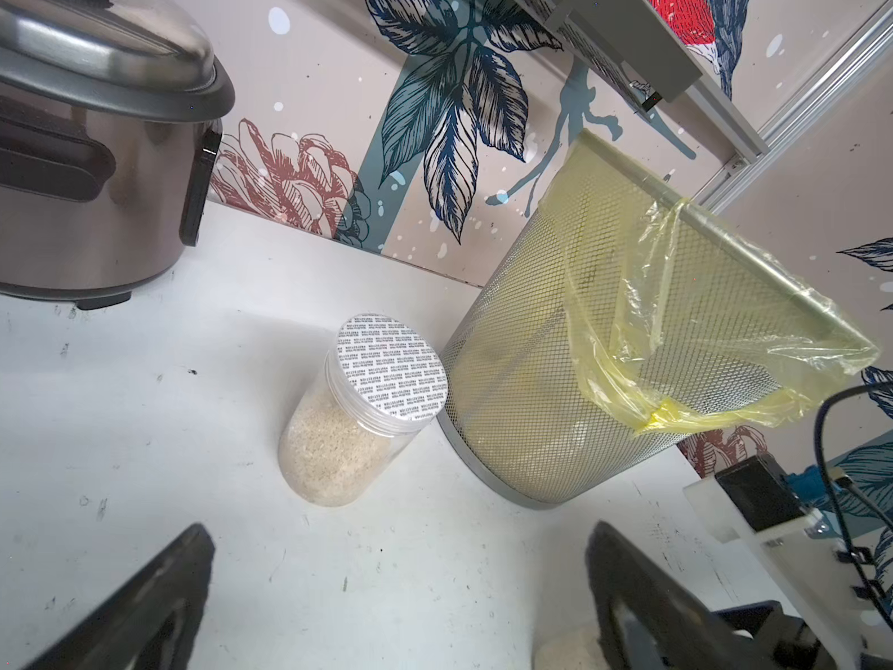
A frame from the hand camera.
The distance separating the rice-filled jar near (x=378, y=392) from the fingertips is 13 cm.
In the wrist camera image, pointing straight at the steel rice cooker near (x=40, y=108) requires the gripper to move up.
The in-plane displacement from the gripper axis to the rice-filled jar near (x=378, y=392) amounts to 1 cm to the left and 5 cm down.
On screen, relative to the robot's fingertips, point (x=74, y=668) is lower.
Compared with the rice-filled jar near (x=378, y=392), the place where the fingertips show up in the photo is lower.
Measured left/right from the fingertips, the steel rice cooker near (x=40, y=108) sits 18 cm to the left.
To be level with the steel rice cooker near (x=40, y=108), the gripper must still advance 16 cm.
